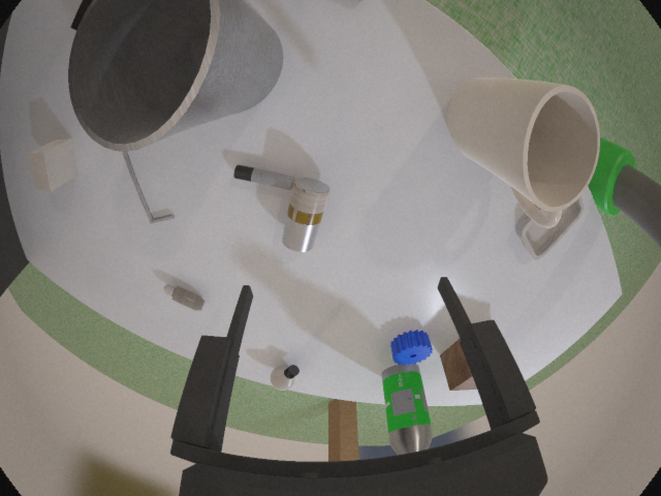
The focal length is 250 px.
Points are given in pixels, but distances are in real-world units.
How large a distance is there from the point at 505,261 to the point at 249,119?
0.28 metres

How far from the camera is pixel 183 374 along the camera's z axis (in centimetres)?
183.1

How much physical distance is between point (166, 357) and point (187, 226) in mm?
2141

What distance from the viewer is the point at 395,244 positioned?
21.2 centimetres

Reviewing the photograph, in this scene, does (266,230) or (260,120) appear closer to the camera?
(260,120)

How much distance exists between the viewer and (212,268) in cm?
22.9

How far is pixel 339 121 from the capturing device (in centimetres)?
15.3

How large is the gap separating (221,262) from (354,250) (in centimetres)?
12.9

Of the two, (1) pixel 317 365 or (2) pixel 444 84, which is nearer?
(2) pixel 444 84

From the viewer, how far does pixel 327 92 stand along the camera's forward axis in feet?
0.46

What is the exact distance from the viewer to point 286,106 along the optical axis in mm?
146

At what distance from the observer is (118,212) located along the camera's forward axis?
0.617 feet

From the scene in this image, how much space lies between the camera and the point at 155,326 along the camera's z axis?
301 mm

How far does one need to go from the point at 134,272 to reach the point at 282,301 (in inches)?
7.59

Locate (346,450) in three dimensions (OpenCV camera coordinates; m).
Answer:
(0.128, 1.618, 1.510)

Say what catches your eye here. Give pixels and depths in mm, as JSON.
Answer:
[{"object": "battery", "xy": [305, 214], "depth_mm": 166}, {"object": "mug", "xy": [504, 134], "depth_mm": 90}, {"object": "tray", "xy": [546, 236], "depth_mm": 201}, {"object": "hex key", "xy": [140, 193], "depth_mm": 175}, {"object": "gear", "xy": [411, 347], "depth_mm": 272}, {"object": "plug", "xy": [185, 297], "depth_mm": 237}]

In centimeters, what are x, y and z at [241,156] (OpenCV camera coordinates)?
(-6.6, -6.8, 16.6)

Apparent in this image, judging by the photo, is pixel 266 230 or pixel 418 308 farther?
pixel 418 308
